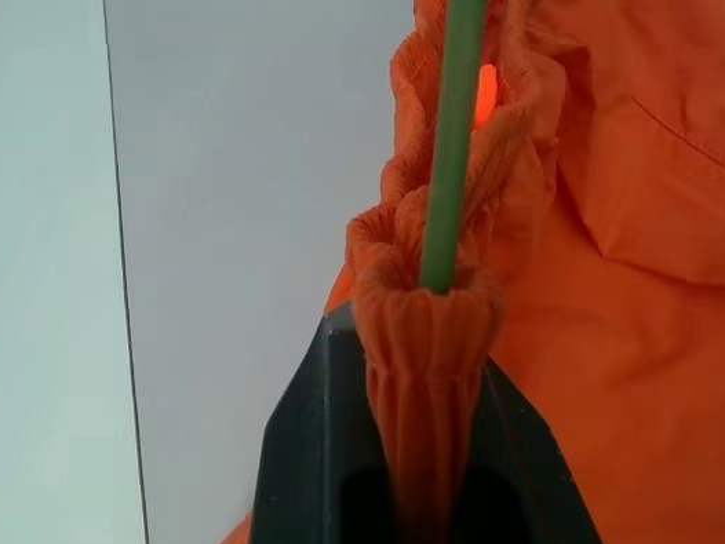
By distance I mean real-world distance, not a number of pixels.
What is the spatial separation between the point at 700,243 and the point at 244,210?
21.0 centimetres

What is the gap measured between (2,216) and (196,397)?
21.3 centimetres

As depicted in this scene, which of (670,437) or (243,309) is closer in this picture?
(670,437)

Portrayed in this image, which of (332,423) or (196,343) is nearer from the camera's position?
(332,423)

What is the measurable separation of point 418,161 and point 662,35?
0.572 ft

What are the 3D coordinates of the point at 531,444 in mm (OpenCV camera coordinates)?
(19, 20, 63)

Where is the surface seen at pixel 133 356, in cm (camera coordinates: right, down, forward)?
(-12.8, 4.7, 29.6)

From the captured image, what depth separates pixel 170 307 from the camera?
29.5cm

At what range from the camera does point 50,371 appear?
314mm

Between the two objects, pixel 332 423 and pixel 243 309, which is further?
pixel 243 309

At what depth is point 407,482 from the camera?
60mm

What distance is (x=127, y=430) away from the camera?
0.284 meters

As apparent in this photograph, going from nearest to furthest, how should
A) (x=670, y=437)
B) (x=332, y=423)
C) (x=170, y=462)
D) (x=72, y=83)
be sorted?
(x=332, y=423) < (x=670, y=437) < (x=170, y=462) < (x=72, y=83)

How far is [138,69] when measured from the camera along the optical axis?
14.01 inches

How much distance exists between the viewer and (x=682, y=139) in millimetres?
200

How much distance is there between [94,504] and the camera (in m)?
0.279

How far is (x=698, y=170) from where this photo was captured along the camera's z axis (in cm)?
19.7

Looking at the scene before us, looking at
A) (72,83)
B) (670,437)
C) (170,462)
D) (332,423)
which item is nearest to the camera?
(332,423)

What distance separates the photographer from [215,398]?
27.0 centimetres

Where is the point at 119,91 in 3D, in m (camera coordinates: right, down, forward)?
(-0.162, -0.120, 0.356)

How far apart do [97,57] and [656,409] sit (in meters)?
0.391

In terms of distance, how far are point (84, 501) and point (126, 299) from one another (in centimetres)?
11.3

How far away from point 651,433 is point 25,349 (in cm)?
33.6
